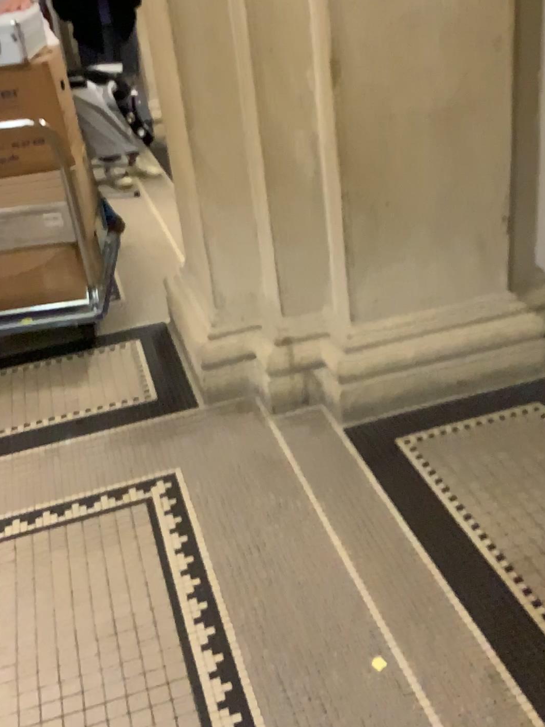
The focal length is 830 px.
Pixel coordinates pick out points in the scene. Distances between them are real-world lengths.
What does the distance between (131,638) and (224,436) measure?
0.80 m

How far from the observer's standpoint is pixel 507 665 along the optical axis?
1.75 meters

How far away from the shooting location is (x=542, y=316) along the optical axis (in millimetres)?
2741

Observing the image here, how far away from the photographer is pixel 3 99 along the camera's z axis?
271 centimetres

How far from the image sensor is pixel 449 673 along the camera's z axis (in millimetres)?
1754

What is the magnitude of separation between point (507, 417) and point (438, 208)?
67 cm

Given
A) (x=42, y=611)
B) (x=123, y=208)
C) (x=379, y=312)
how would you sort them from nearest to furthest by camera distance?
(x=42, y=611) → (x=379, y=312) → (x=123, y=208)

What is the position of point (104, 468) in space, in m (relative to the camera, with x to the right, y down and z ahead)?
(-0.50, 0.31, 2.53)

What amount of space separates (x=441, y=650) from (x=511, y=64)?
1.60 m

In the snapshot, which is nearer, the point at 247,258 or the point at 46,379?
the point at 247,258

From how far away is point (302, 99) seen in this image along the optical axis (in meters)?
2.33

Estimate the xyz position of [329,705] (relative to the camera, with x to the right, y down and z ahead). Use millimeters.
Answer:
(115, 683, 1722)

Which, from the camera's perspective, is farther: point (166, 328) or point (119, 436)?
point (166, 328)

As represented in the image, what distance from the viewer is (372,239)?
2.45 metres

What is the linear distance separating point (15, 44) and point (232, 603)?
75.1 inches

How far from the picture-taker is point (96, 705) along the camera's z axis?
1783 mm

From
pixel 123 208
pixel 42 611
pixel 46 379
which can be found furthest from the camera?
pixel 123 208

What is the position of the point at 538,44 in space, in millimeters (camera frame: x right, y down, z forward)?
(848, -1013, 2588)

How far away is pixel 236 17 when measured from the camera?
227cm

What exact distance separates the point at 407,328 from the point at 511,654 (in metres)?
1.08

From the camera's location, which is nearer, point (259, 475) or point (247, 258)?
point (259, 475)

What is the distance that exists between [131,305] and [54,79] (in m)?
1.07

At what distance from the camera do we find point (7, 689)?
185 centimetres
